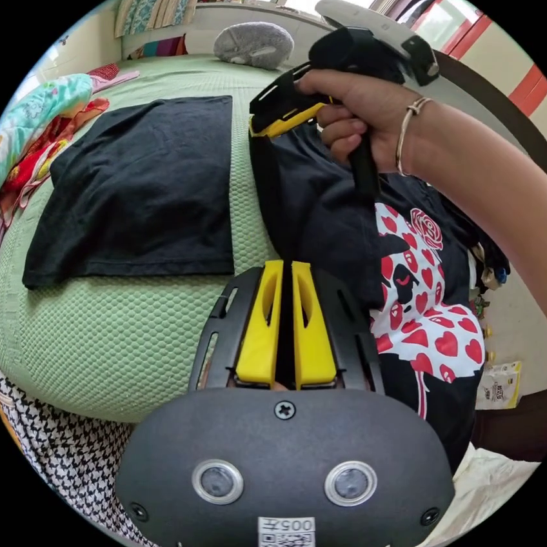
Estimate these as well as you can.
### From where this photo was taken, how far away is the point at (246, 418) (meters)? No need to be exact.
0.04

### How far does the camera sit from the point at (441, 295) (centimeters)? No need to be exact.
27

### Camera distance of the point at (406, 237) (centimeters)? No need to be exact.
27

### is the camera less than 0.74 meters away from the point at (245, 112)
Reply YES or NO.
YES.

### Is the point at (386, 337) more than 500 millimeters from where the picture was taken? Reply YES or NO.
NO.

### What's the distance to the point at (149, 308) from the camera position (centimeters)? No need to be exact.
16

